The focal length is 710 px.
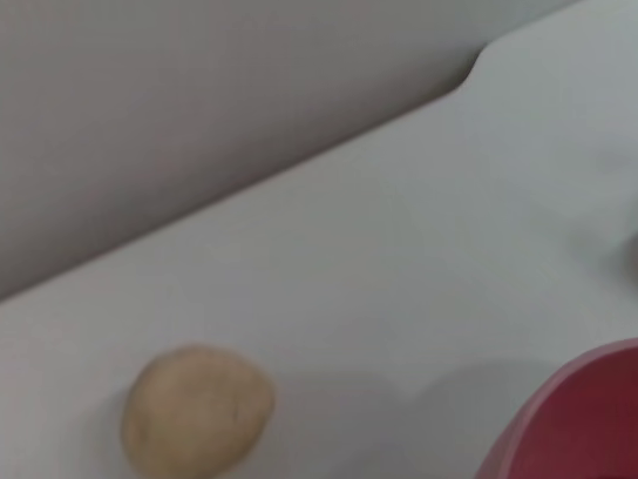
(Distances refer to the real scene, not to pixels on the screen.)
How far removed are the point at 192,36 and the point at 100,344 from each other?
150 millimetres

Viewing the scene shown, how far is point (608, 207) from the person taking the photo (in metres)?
0.379

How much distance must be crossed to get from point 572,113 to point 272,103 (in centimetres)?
17.6

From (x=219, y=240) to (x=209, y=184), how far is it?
50 mm

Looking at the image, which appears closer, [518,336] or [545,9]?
[518,336]

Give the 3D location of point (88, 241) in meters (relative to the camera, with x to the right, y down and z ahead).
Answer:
(-0.124, 0.001, 0.383)

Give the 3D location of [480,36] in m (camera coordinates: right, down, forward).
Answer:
(0.102, -0.129, 0.458)

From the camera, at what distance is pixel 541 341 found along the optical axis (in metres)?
0.332

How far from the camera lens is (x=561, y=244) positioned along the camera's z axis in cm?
36.5

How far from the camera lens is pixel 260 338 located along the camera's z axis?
0.334 meters

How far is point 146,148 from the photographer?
14.20 inches

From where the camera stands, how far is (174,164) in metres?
0.381

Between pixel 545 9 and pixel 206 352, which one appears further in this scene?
pixel 545 9

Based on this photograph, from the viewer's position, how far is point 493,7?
444 mm

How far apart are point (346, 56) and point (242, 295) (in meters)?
0.149

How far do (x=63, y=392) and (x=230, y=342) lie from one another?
0.077 m

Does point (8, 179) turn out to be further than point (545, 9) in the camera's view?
No

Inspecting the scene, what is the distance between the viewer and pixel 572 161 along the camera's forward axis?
400mm

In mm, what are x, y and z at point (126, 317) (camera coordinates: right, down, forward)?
(-93, 38, 342)

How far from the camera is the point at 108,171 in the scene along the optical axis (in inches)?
14.04

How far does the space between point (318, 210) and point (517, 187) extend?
0.354ft
